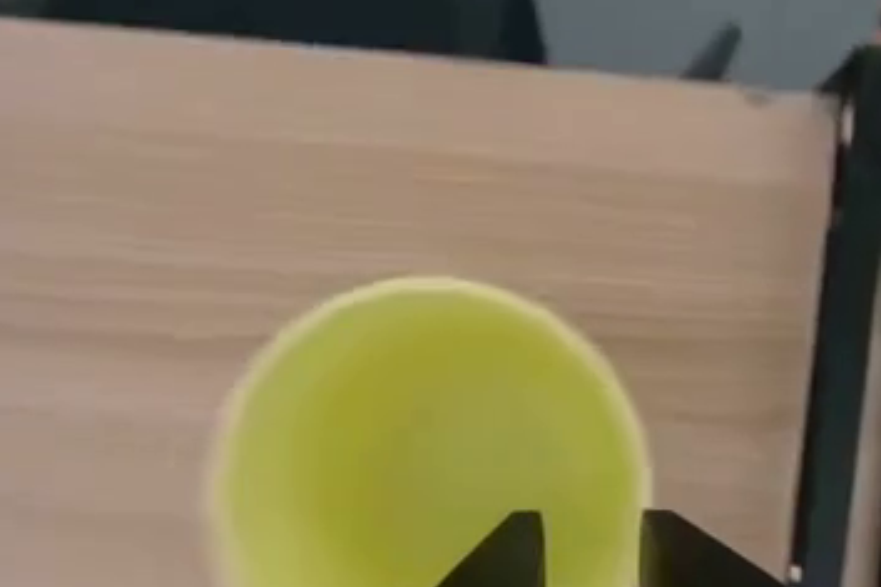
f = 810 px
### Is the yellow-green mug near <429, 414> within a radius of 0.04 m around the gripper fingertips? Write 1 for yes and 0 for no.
0

